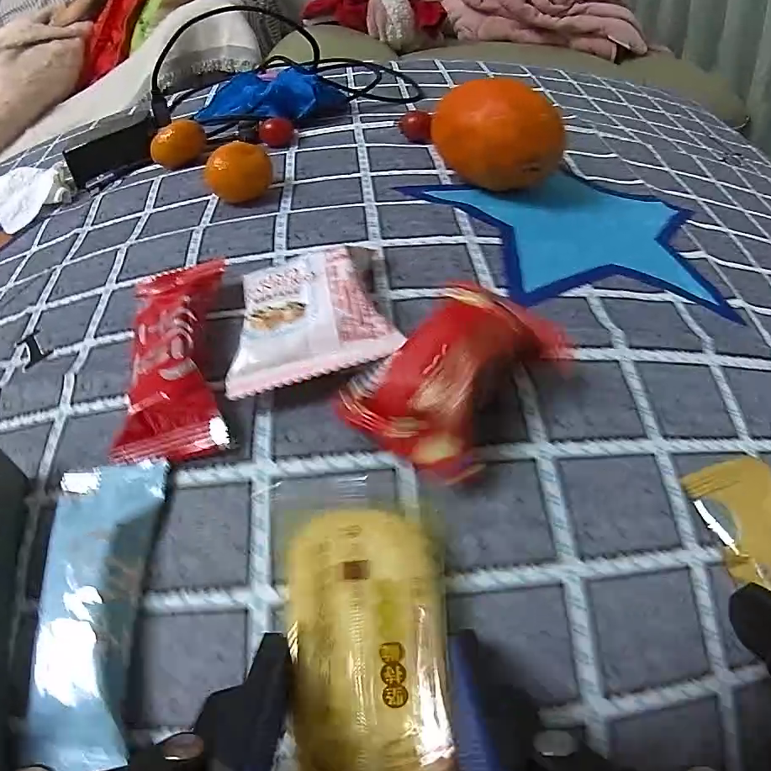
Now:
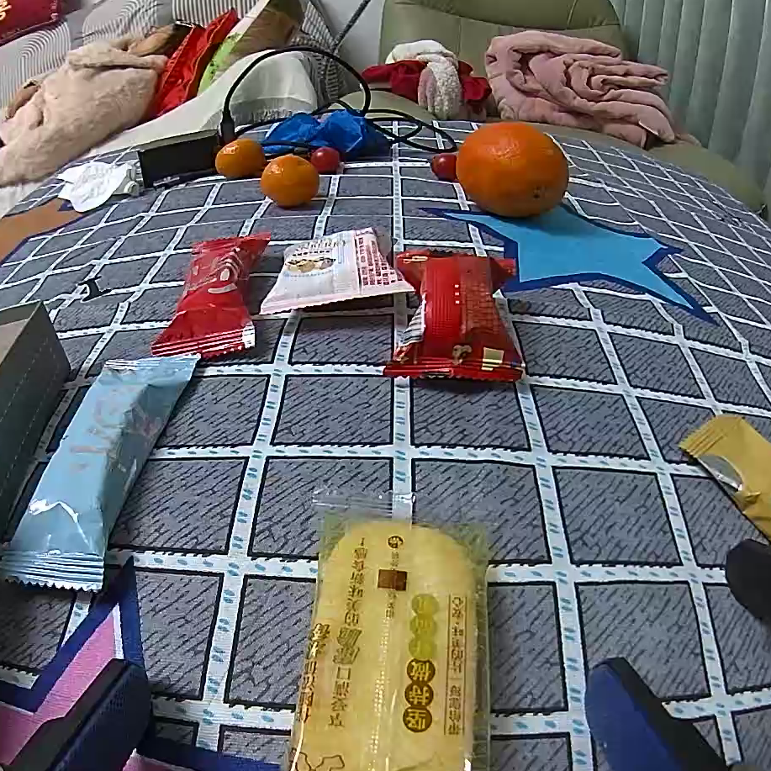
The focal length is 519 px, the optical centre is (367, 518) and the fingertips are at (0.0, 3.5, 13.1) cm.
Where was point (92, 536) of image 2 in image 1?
[107, 734]
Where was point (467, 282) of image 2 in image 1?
[477, 344]
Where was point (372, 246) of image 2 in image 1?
[350, 281]
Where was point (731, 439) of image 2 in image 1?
[746, 486]
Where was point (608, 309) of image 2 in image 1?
[629, 325]
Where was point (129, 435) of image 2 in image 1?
[110, 600]
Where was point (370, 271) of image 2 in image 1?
[351, 322]
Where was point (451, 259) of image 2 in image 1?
[453, 306]
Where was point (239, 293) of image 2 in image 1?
[197, 370]
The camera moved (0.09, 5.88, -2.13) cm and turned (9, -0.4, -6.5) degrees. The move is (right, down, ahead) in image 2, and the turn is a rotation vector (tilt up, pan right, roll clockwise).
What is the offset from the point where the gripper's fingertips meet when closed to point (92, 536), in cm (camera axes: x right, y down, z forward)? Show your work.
In image 1: (107, 734)
Lens distortion: too large to triangulate
Depth by eye ≈ 12.1 cm
Right of the camera ≈ -7.1 cm
Down from the camera ≈ 0.5 cm
Offset = (right, down, depth) - fingertips = (-7.1, 0.5, 12.1) - (0.0, 3.5, 13.1) = (-7.1, -3.0, -1.0) cm
Between the fingers? no
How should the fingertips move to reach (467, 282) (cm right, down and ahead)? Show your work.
In image 1: (477, 344)
Lens distortion: too large to triangulate
Depth by eye ≈ 16.0 cm
Right of the camera ≈ 3.4 cm
Down from the camera ≈ -8.0 cm
Offset = (right, down, depth) - fingertips = (3.4, -8.0, 16.0) - (0.0, 3.5, 13.1) = (3.4, -11.5, 2.9) cm
Between the fingers? no
